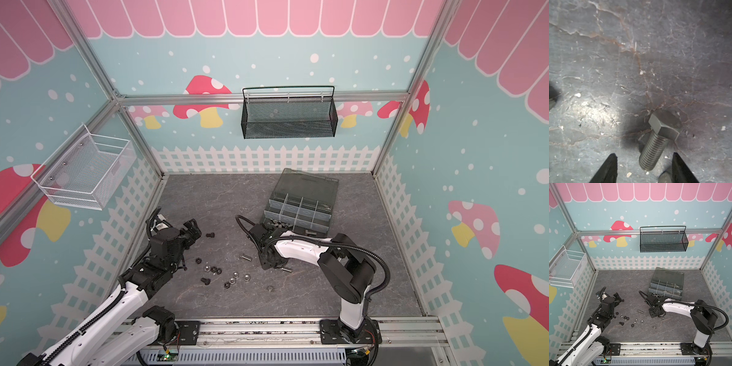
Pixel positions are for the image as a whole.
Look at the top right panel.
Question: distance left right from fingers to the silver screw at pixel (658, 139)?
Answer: It comes to 1.1 cm right.

